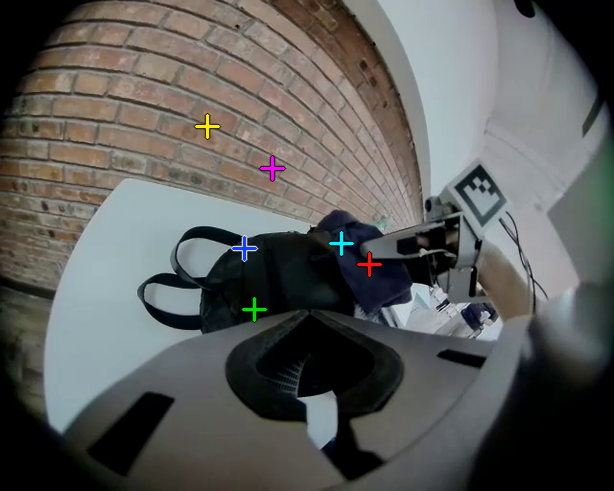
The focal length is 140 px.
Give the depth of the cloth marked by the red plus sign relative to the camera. 186 millimetres
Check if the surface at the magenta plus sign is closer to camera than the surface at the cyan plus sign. no
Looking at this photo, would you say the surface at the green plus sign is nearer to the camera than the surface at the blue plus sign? yes
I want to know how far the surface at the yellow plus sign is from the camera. 261 millimetres
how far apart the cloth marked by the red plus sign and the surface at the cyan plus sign 49 millimetres
